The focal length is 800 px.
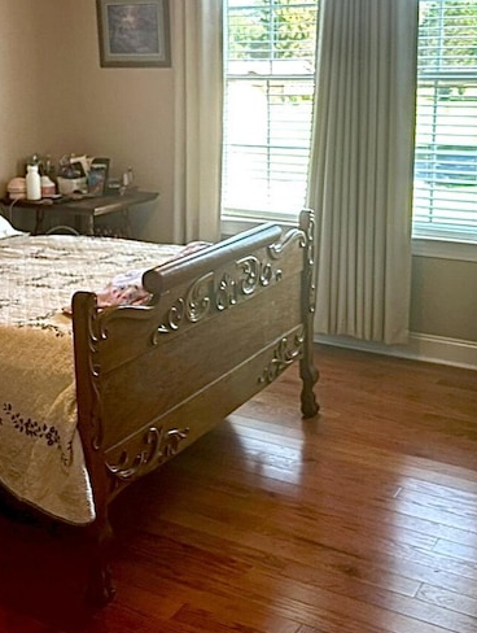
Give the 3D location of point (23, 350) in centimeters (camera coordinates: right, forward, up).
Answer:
(-63, 239, -10)

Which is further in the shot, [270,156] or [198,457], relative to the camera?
[270,156]

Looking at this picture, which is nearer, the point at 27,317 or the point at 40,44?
the point at 27,317

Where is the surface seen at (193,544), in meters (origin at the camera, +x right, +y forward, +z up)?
(-0.14, 2.67, -0.73)

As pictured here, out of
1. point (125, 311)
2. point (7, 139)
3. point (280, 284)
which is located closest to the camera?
point (125, 311)

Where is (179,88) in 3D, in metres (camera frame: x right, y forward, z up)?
(-0.33, 4.43, 1.28)

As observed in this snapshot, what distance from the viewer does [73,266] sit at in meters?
3.33

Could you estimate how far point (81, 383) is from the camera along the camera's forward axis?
2.20 meters

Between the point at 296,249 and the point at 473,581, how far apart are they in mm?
1446

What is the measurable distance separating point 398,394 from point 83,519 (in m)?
1.95

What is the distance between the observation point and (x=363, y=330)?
4.24 metres

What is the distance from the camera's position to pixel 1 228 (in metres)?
3.96

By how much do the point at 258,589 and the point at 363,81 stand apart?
8.22ft

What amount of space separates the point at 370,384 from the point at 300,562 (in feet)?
4.96

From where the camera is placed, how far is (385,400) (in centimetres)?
377

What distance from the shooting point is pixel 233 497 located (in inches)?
116

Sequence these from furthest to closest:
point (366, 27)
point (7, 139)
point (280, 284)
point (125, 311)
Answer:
point (7, 139) > point (366, 27) > point (280, 284) > point (125, 311)

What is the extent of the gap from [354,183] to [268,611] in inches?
91.3

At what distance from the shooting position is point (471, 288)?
4047 mm

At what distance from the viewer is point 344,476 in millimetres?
3087

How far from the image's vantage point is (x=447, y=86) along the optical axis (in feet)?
12.6

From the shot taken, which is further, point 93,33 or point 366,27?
point 93,33

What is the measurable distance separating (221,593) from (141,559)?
0.30 m
